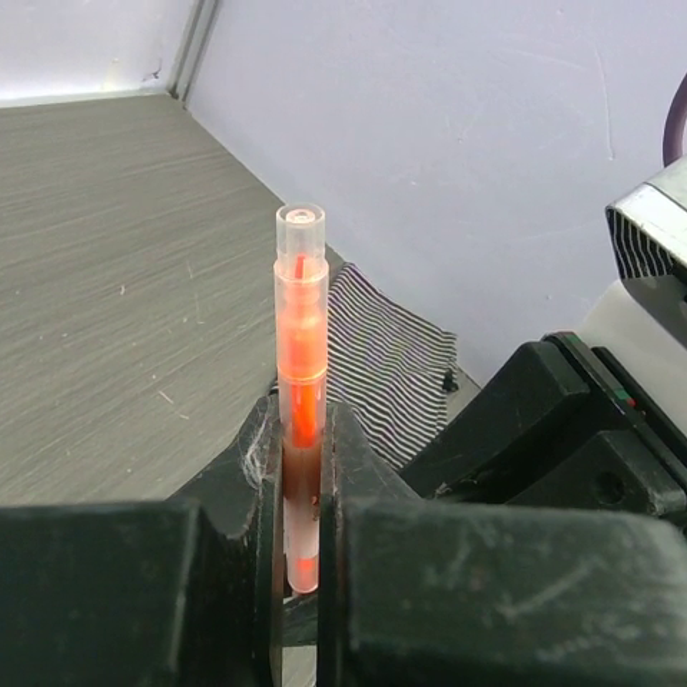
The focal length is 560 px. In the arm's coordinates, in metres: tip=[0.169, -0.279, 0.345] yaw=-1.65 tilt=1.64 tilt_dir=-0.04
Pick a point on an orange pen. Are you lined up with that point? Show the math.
Orange pen: pixel (301, 268)
Where the gripper would land if lowered straight down: (78, 684)
Gap right in the picture: about -0.024 m, after correcting for the viewing angle (in raw pixels, the point is right of the landing spot)
Gap up in the picture: about -0.014 m, after correcting for the viewing angle (in raw pixels, the point is above the landing spot)
Picture right, in the arm's axes = (cos(yaw), sin(yaw)) = (cos(-1.65), sin(-1.65)) = (-0.079, -0.997)
Picture up, in the arm's axes = (-sin(yaw), cos(yaw)) = (0.997, -0.079)
Move = gap right * picture right + gap up * picture up = -0.024 * (-0.079, -0.997) + (-0.014) * (0.997, -0.079) = (-0.012, 0.025) m
Goal = tip + move = (0.169, -0.279) + (-0.012, 0.025) = (0.157, -0.254) m
Distance to move = sqrt((-0.012)^2 + 0.025^2) = 0.028 m
Lined up (within 0.02 m)? 0.028 >= 0.02, so no
